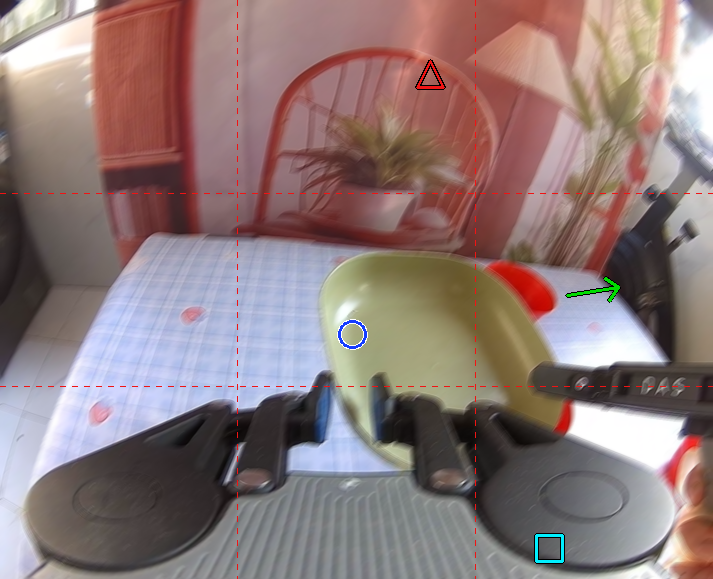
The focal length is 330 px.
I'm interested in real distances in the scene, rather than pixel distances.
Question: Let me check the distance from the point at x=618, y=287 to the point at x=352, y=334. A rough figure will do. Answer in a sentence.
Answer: In the real scene, the point at x=618, y=287 and the point at x=352, y=334 are separated by 101 cm, point to point.

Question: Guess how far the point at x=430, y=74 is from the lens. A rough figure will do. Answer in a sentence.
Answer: Relative to the camera, the point at x=430, y=74 sits at a depth of 43 cm.

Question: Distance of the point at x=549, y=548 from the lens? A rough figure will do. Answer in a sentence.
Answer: The estimated depth of the point at x=549, y=548 from the camera is 4 cm.

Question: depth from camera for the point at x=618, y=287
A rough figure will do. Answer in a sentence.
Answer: The point at x=618, y=287 has a depth from the camera of 78 cm.

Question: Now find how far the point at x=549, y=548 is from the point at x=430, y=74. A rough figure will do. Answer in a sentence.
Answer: The straight-line distance between the point at x=430, y=74 and the point at x=549, y=548 is 57 cm.

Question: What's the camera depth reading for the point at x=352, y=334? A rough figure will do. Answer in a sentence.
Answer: From the lens, the point at x=352, y=334 is about 19 cm away.

